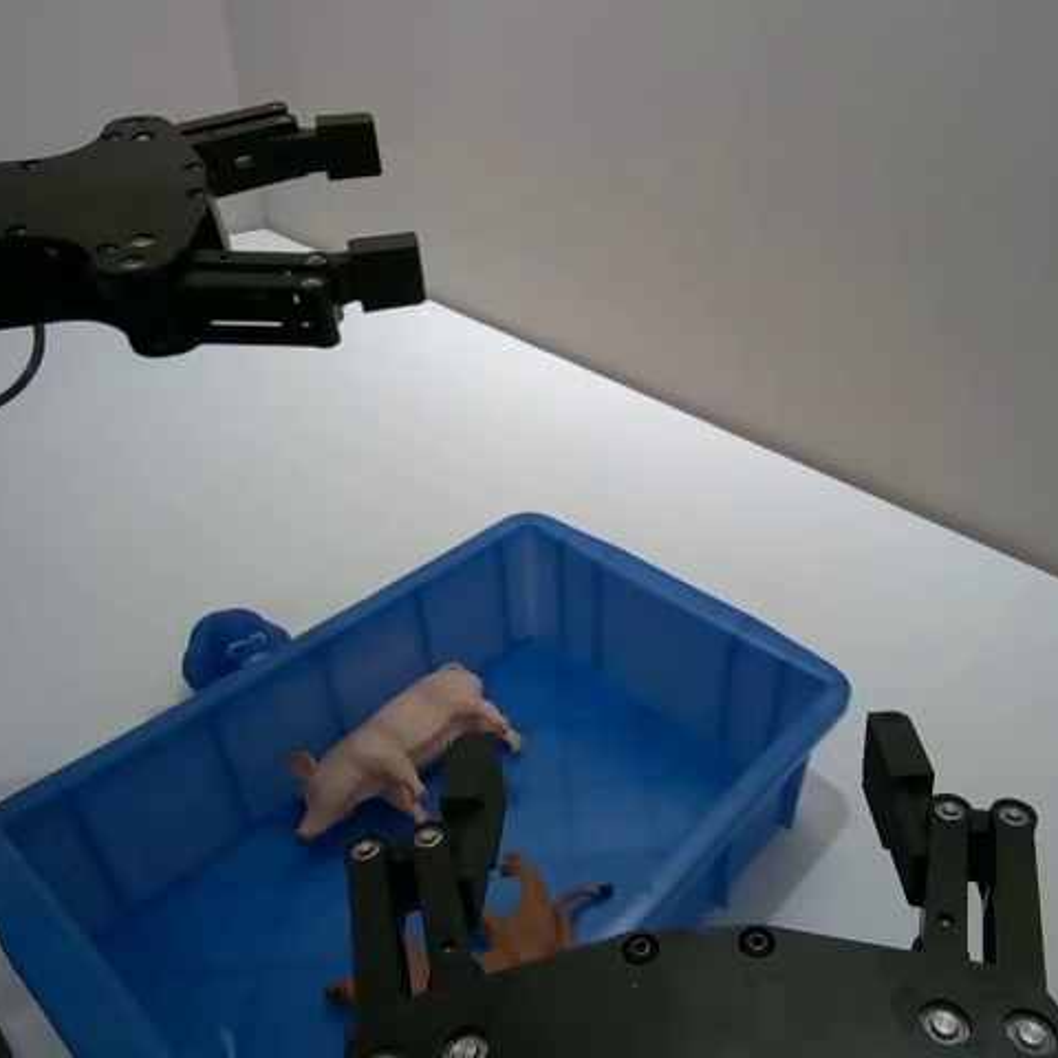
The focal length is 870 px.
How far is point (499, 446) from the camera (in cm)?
59.8
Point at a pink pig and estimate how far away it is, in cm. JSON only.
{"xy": [375, 761], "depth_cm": 33.9}
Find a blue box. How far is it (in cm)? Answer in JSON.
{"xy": [168, 920], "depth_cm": 30.8}
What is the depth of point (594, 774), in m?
0.373
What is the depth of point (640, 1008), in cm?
10.4
